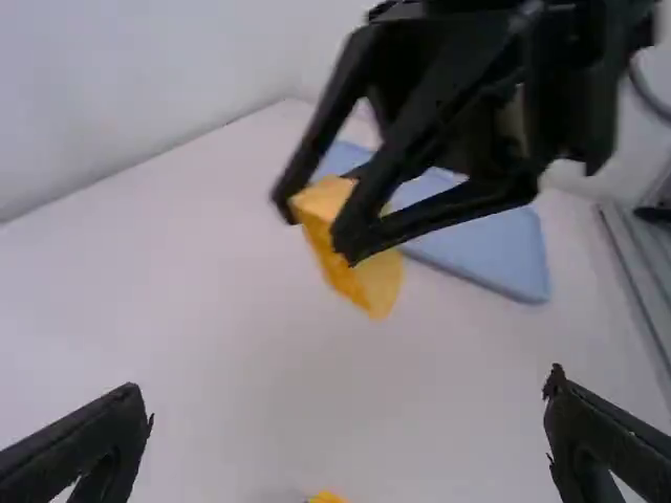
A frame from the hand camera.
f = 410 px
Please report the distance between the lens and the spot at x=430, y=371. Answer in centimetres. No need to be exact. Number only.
37

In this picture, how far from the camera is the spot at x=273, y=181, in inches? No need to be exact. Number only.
23

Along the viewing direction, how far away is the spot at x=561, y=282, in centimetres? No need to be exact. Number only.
56

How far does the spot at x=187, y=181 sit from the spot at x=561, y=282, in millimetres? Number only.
521

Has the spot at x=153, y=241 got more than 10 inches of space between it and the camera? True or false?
true

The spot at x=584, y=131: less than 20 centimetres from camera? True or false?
true

